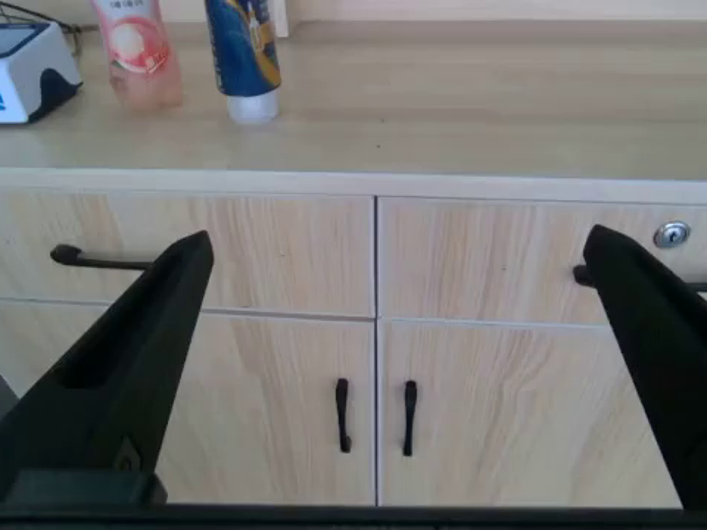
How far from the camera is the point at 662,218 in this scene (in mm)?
362

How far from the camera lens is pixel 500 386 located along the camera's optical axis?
528 mm

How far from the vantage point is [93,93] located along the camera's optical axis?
520mm

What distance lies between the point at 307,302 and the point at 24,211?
0.827 ft

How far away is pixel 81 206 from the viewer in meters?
0.404

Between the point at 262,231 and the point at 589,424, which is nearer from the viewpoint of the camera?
the point at 262,231

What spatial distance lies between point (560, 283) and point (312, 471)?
0.455 metres

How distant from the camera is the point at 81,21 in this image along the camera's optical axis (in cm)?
78.9

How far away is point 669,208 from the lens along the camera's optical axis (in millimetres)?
356

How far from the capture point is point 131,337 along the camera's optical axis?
0.086 meters

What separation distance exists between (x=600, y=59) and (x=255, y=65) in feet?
1.343

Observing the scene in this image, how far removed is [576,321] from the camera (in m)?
0.446

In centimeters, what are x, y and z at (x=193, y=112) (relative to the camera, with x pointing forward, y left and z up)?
(46.7, 15.3, 14.6)

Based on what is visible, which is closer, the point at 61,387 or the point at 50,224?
the point at 61,387

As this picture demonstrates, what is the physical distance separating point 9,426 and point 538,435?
2.030 feet

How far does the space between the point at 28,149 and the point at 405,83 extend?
36.1 cm

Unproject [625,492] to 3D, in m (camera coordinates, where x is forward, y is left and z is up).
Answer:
(0.678, -0.389, -0.326)

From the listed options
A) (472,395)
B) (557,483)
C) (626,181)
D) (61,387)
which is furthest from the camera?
(557,483)

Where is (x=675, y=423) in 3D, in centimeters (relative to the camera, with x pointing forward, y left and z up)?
(8.6, -5.8, -2.9)

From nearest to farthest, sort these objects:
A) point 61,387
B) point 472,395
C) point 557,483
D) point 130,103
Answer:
1. point 61,387
2. point 130,103
3. point 472,395
4. point 557,483

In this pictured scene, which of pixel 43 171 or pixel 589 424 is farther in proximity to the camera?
pixel 589 424

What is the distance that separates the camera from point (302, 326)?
47.8 cm

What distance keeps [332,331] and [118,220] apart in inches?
8.51
